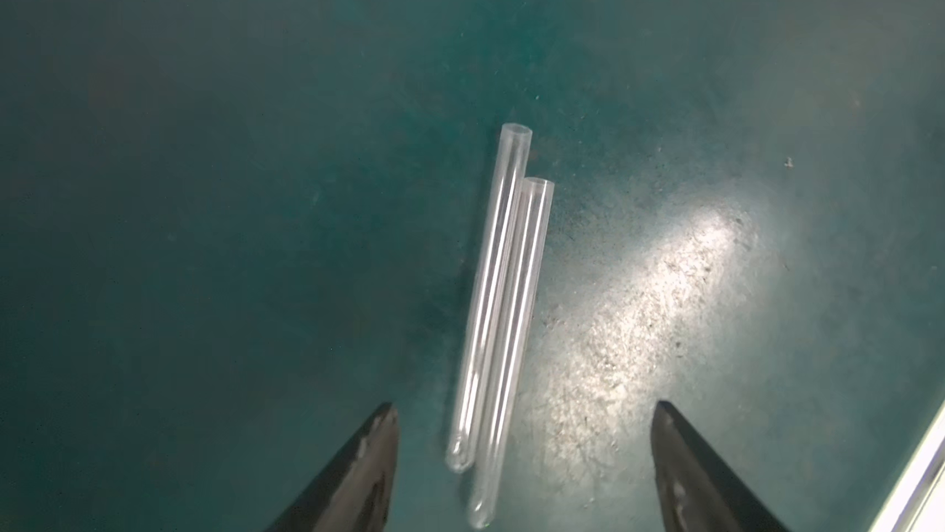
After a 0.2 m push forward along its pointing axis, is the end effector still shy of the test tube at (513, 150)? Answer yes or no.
no
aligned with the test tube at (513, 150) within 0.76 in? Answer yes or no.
no
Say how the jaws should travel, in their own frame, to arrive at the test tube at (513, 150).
0.005 m left, 0.032 m up and 0.117 m forward
